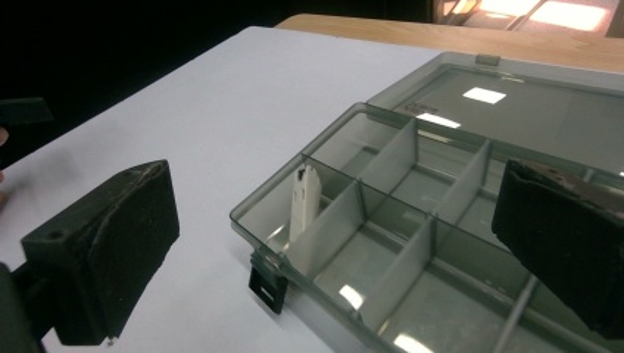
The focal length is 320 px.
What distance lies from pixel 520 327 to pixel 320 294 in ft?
0.32

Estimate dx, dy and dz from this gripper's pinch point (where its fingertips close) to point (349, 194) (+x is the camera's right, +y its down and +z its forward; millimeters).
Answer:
(13, 4, 75)

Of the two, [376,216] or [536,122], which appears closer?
[376,216]

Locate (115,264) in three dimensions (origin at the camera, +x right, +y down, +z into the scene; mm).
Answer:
(-39, 18, 64)

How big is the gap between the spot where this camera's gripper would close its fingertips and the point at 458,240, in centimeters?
8.1

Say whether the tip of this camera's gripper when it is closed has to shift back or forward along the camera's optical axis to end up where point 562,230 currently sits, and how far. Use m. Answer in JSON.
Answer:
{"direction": "back", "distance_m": 0.048}

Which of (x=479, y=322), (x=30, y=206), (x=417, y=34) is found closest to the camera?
(x=479, y=322)

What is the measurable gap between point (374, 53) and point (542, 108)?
0.19 metres

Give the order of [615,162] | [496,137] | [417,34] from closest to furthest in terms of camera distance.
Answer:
[615,162] < [496,137] < [417,34]

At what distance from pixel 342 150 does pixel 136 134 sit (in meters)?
0.27

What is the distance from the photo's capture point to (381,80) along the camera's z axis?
32.7cm

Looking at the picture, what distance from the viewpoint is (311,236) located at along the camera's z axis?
0.17m

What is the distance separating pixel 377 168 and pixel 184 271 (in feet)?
0.49

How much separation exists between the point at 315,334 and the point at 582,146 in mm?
211

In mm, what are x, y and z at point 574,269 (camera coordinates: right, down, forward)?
(52, 18, 62)

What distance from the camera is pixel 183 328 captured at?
0.638ft

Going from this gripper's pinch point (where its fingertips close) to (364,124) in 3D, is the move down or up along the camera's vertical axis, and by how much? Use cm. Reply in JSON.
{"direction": "up", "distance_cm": 4.7}

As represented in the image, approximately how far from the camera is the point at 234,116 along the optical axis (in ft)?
1.16

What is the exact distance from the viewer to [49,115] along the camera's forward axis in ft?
1.07

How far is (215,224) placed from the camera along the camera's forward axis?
0.808ft

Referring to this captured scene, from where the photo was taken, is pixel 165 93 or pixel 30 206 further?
pixel 165 93

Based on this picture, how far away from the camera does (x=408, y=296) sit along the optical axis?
173 mm

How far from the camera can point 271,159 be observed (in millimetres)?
283

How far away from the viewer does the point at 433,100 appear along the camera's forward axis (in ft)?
0.93

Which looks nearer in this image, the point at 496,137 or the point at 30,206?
the point at 496,137

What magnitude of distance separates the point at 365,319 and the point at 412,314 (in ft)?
0.12

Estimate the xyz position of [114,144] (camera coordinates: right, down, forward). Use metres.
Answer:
(-0.234, -0.037, 0.378)
